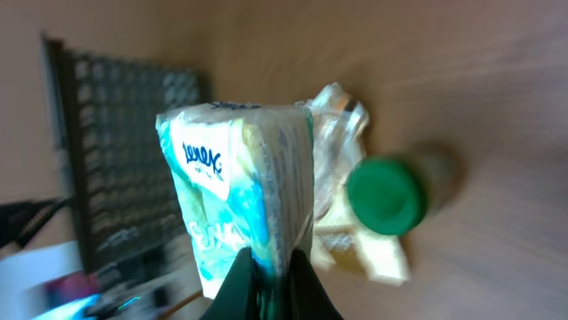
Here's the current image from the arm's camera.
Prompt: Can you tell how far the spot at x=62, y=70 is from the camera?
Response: 426 millimetres

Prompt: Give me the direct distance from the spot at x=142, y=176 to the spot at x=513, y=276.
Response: 537 millimetres

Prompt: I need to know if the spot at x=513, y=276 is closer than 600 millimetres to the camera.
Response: Yes

